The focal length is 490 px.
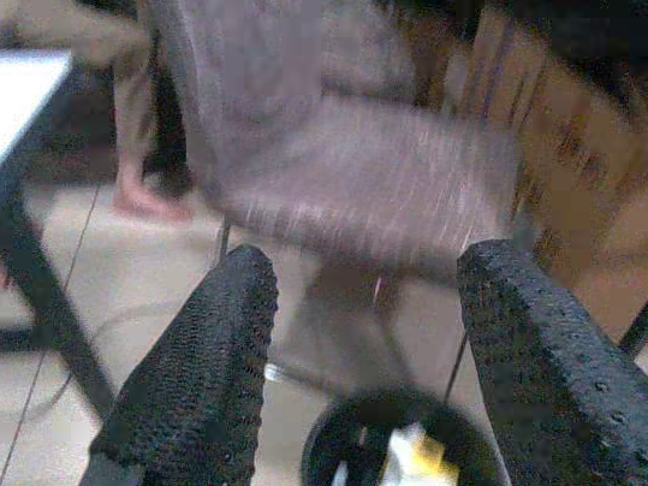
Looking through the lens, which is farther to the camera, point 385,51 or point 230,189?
point 385,51

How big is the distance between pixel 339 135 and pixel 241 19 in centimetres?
25.0

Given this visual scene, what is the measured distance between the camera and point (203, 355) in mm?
66

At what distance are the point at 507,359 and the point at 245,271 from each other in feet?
0.150

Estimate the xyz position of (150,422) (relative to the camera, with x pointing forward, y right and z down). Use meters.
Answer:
(0.060, -0.021, 0.022)

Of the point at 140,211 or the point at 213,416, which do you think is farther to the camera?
the point at 140,211

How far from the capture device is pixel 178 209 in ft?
3.932

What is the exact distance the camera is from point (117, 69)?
112.6cm

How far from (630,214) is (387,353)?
50.0cm

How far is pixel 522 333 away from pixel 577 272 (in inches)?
35.67

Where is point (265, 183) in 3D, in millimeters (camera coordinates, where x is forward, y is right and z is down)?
(727, -88, -88)

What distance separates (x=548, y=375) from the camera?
65 millimetres

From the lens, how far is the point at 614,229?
2.631 ft

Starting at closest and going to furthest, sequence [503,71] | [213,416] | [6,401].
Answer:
1. [213,416]
2. [6,401]
3. [503,71]

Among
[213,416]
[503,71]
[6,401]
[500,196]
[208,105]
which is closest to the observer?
[213,416]

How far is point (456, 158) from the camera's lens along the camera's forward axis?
80.9 centimetres

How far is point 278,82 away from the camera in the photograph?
0.815 metres

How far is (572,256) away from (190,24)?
740 millimetres

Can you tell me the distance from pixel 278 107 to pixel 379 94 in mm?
322

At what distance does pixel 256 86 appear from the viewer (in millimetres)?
752

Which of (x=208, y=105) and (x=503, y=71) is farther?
(x=503, y=71)

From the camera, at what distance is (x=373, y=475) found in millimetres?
733

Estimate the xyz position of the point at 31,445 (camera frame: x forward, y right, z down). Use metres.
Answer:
(0.824, -0.487, 0.337)
